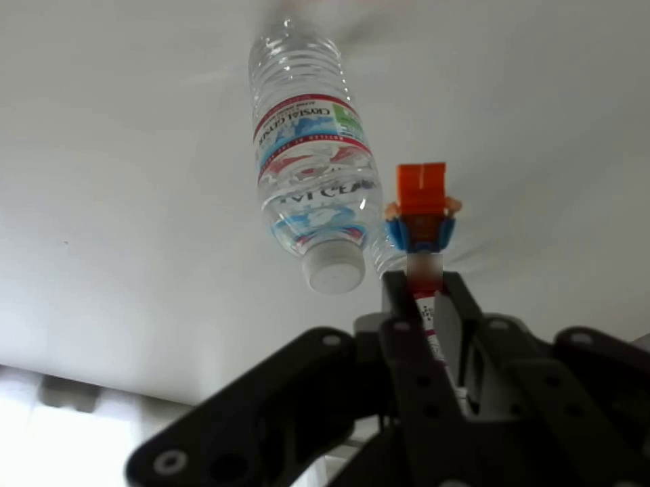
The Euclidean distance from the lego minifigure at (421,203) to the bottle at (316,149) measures 3.6 inches.
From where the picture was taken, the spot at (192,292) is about 21.2 inches away.
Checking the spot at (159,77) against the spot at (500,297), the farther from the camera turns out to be the spot at (500,297).
